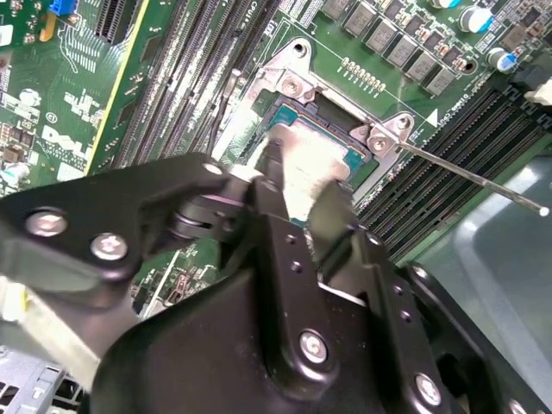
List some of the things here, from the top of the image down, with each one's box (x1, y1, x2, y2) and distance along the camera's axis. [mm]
green motherboard: [0, 0, 552, 298], 151 mm
black expansion slot: [111, 0, 201, 168], 133 mm
black expansion slot: [134, 0, 219, 165], 135 mm
black expansion slot: [95, 0, 138, 45], 126 mm
black memory slot: [235, 0, 281, 72], 136 mm
black expansion slot: [161, 1, 250, 158], 137 mm
blue silver capacitor: [459, 6, 494, 34], 121 mm
blue silver capacitor: [486, 47, 517, 72], 129 mm
white plastic connector: [524, 78, 552, 106], 126 mm
black expansion slot: [360, 81, 547, 260], 149 mm
metal lever rod: [395, 140, 549, 216], 134 mm

